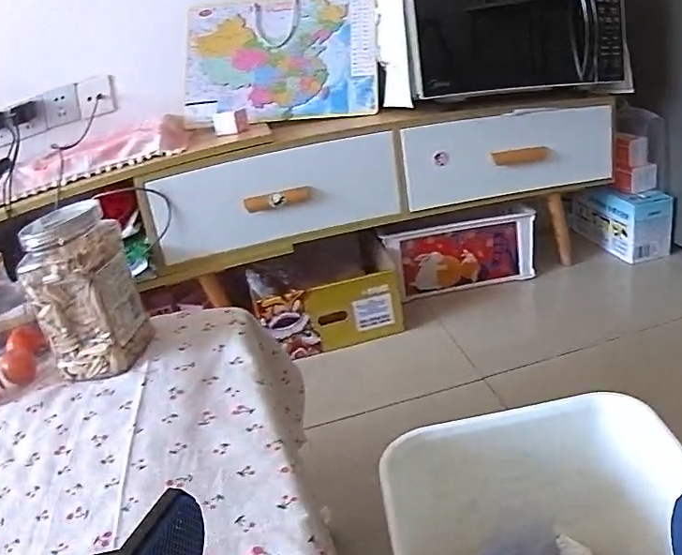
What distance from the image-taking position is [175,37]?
117.9cm

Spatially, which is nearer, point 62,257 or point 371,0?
point 62,257

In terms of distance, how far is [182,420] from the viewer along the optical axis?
16.79 inches

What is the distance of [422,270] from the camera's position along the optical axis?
1222 mm

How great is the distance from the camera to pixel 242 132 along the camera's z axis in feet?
3.58

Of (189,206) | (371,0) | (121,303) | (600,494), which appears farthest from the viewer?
(371,0)

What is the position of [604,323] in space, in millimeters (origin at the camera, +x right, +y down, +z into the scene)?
(501, 84, 1021)

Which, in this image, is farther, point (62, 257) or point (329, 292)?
point (329, 292)

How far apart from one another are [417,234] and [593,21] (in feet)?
1.88

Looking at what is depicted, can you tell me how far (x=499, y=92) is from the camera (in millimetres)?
1024

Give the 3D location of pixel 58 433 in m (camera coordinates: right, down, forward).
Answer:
(-0.244, 0.123, 0.436)

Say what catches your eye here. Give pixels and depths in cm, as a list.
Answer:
- microwave (516,34): 98.9 cm
- low sideboard (346,189): 108.7 cm

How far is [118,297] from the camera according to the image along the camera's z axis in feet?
1.68

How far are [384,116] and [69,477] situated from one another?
0.91 m

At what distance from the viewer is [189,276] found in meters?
1.09

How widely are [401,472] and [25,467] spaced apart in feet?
1.01

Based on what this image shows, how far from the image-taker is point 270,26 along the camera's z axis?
1165 mm

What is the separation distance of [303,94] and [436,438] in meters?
0.91
